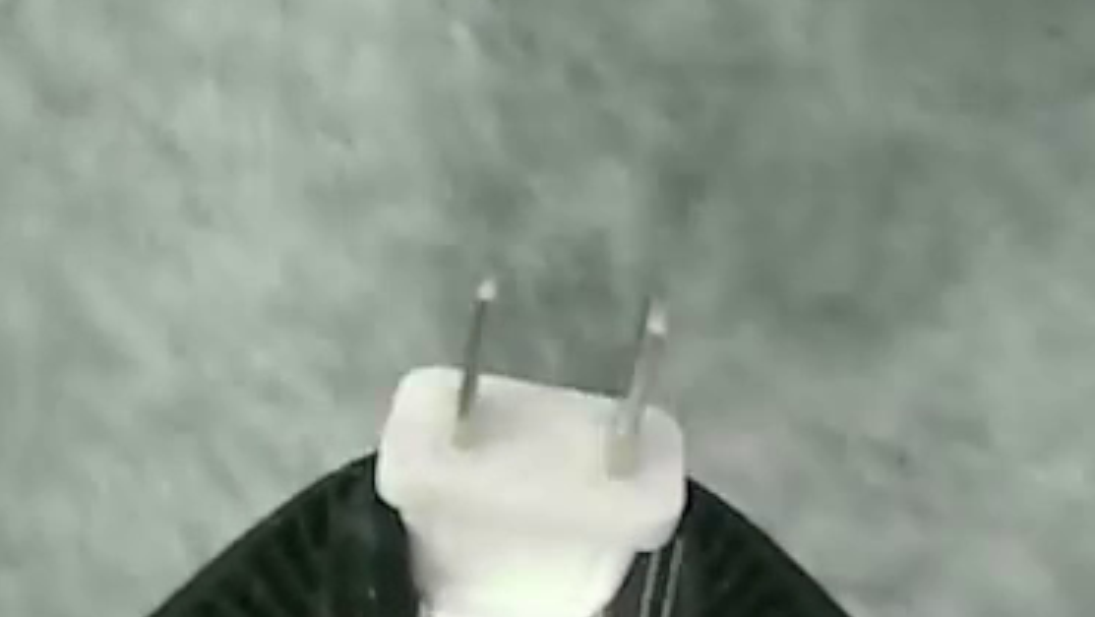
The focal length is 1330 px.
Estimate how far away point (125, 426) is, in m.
0.14
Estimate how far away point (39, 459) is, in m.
0.14
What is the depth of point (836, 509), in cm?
14.8
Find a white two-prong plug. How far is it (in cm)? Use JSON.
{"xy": [526, 485], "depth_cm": 11.1}
